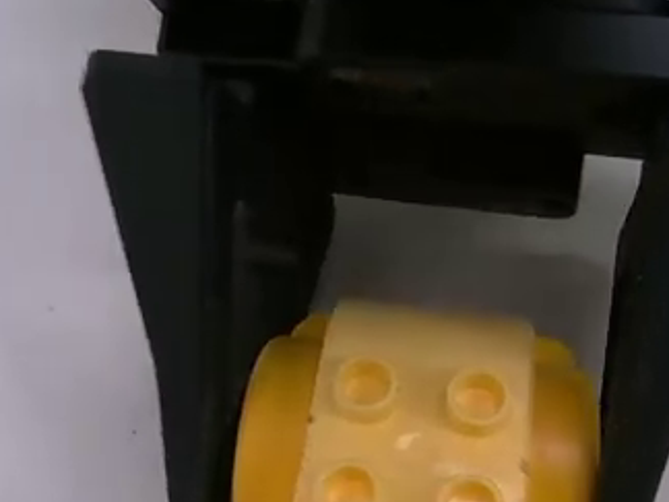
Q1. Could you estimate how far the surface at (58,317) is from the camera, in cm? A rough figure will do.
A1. 18 centimeters

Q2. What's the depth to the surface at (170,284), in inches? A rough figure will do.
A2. 5 inches

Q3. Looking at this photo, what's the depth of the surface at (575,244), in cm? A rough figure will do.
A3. 18 centimeters

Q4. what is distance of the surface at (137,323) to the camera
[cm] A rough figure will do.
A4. 18 centimeters

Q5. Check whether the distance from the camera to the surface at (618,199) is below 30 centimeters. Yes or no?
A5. Yes

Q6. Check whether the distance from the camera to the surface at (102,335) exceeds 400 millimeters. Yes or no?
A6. No

